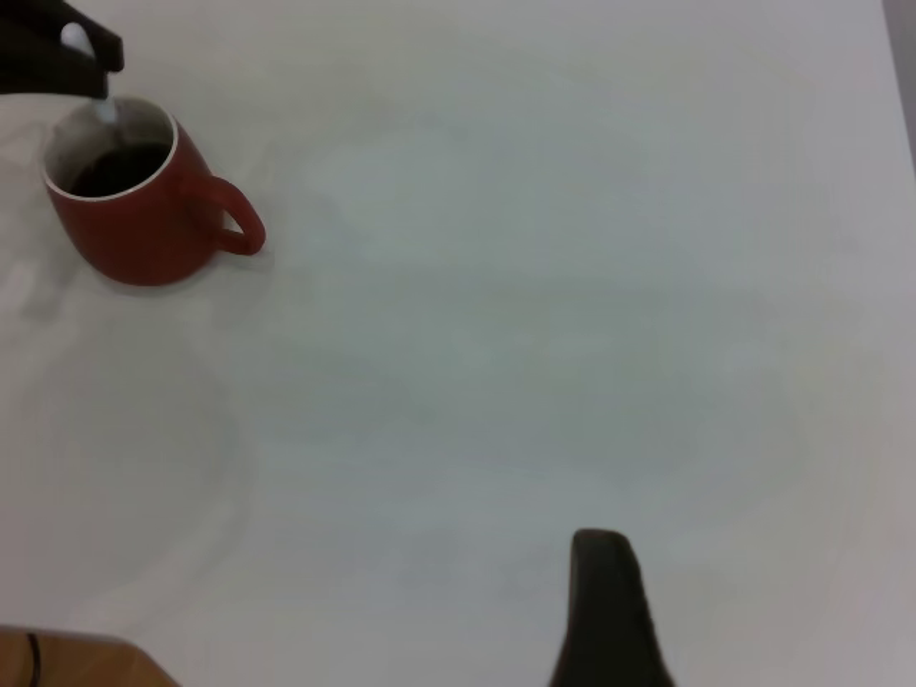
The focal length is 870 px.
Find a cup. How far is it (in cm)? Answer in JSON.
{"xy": [148, 235], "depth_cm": 53.7}
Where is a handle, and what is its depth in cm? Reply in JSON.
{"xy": [211, 189], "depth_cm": 52.9}
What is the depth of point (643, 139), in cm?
63.1
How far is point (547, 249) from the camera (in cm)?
58.8
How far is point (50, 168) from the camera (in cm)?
53.3
